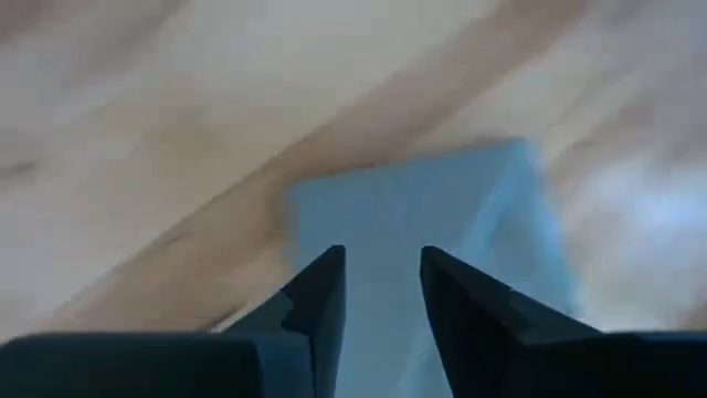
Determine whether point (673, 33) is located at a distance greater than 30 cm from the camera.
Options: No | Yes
No
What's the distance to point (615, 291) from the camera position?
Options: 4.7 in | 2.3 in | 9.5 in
9.5 in
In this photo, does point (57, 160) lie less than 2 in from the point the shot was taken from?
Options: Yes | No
No
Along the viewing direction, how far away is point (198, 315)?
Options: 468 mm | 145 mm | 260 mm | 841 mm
145 mm
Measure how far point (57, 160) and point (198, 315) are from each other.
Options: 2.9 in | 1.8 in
2.9 in
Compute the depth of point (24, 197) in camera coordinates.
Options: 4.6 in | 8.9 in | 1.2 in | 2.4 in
4.6 in
